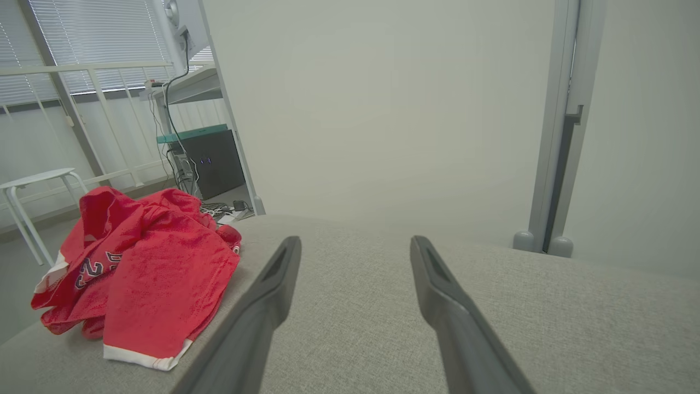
Any idea how far the spot at pixel (348, 362) is from the garment @ (143, 262)? A rough figure will do. Answer in a sentence. The vector from the spot at pixel (348, 362) to the garment @ (143, 262) has a length of 231 mm.
Which lies at the greater depth: the spot at pixel (75, 100) or the spot at pixel (426, 341)? Answer in a sentence. Between the spot at pixel (75, 100) and the spot at pixel (426, 341), the greater distance from the camera belongs to the spot at pixel (75, 100).
Looking at this photo, is the garment @ (143, 262) farther from the camera than the spot at pixel (348, 362)? Yes
Report the depth value at the spot at pixel (95, 368). A rough figure will do. Answer in a sentence. The distance from the camera to the spot at pixel (95, 368) is 241 mm.
i need the depth for the spot at pixel (214, 74)
A rough figure will do. Answer in a sentence. The scene depth at the spot at pixel (214, 74) is 1140 mm.
Camera distance of the spot at pixel (602, 302)? A rough figure will do. Answer in a sentence. Relative to the camera, the spot at pixel (602, 302) sits at a depth of 230 mm.
What's the distance between the spot at pixel (602, 302) and the spot at pixel (229, 79)? A rough figure will do. Answer in a sentence. A string stretched from the spot at pixel (602, 302) to the spot at pixel (229, 79) would measure 1099 mm.
What distance separates the spot at pixel (229, 79) from the camera? A rough figure will do. Answer in a sentence. The z-distance from the camera to the spot at pixel (229, 79) is 924 mm.
